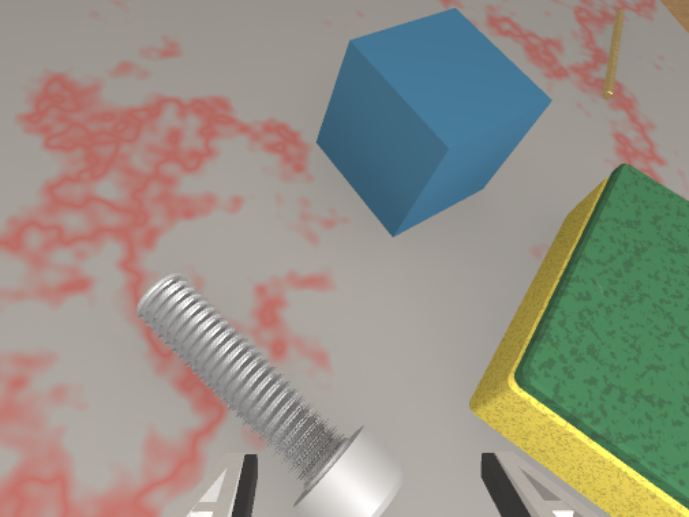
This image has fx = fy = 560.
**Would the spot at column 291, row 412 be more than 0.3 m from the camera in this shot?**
nope

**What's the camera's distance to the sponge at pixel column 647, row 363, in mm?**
151 mm

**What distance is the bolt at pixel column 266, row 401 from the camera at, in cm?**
13.4 cm

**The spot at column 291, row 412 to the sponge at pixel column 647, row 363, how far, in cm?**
9.3 cm

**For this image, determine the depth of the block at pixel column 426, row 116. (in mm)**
156 mm

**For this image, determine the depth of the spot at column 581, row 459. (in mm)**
149 mm

